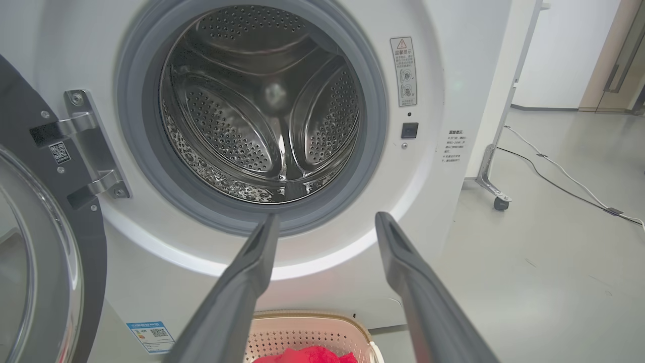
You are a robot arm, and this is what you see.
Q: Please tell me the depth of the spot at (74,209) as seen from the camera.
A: approx. 24.1 cm
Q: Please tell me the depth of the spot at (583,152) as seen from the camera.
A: approx. 150.5 cm
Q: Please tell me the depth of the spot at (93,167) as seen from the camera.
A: approx. 27.0 cm
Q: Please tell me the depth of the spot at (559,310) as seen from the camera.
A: approx. 58.3 cm
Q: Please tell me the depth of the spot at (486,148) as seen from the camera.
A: approx. 102.7 cm
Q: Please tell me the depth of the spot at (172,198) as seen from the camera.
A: approx. 32.2 cm
